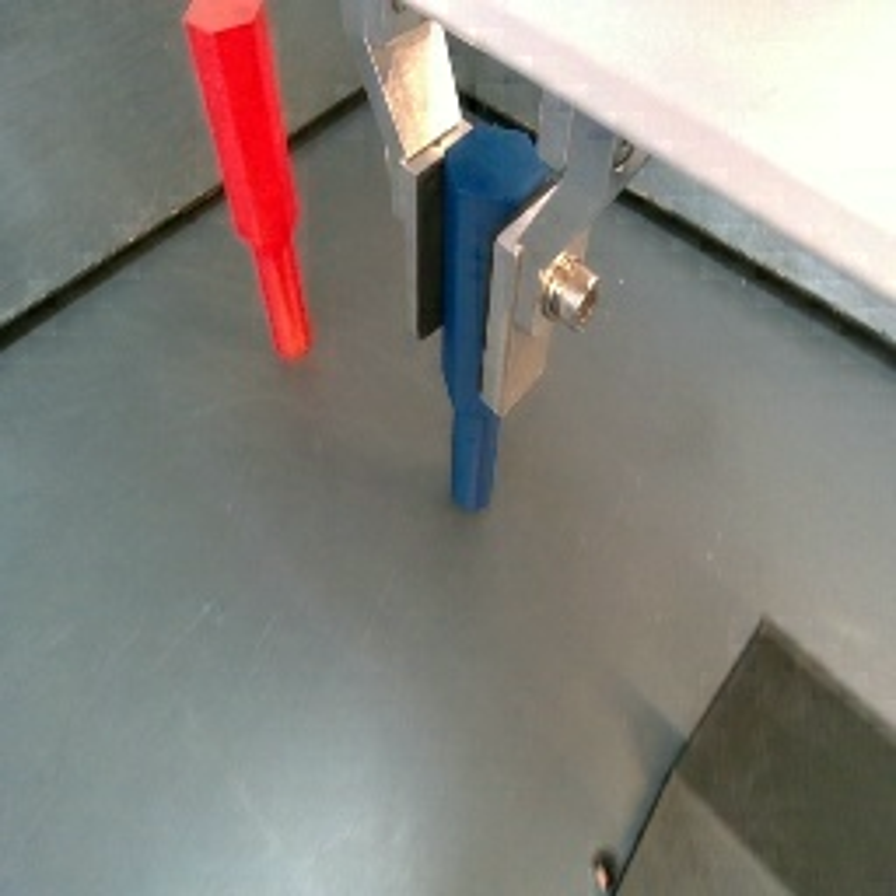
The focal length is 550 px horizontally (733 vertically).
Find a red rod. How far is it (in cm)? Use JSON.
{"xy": [229, 40], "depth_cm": 15.1}
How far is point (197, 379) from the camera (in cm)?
22.5
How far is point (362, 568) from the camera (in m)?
0.186
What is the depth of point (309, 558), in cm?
18.7
